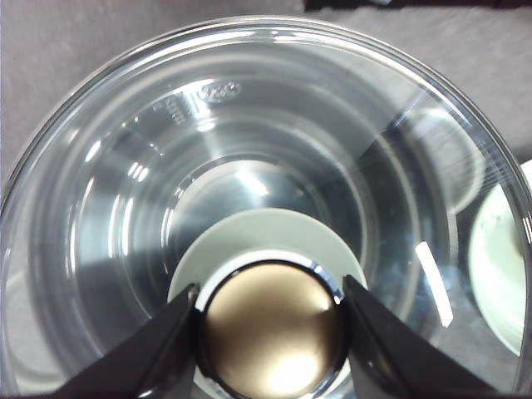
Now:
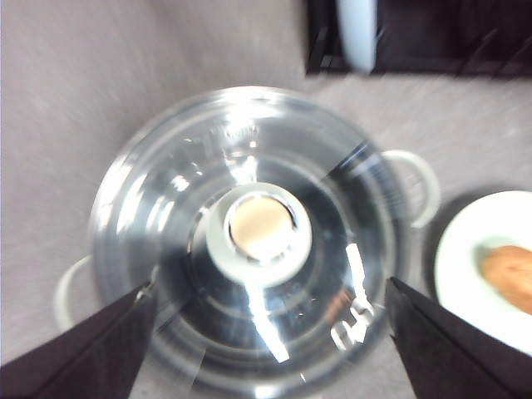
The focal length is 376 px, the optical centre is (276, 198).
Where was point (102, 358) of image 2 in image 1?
on the gripper
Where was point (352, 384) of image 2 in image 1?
hidden
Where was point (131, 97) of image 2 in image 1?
[82, 43]
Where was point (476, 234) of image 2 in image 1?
hidden
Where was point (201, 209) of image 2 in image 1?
[176, 192]
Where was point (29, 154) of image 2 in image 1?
out of view
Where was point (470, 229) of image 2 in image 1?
hidden
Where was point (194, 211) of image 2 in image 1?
[166, 193]
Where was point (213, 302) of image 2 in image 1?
hidden
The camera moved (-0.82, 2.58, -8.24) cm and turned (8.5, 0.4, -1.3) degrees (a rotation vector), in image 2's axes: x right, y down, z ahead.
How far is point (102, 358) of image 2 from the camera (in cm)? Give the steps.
Same point in image 1: it moves with the camera, so can't triangulate
Depth ≈ 9.0 cm
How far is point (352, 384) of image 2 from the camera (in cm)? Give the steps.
Same point in image 1: hidden, so can't triangulate
Depth ≈ 40.4 cm
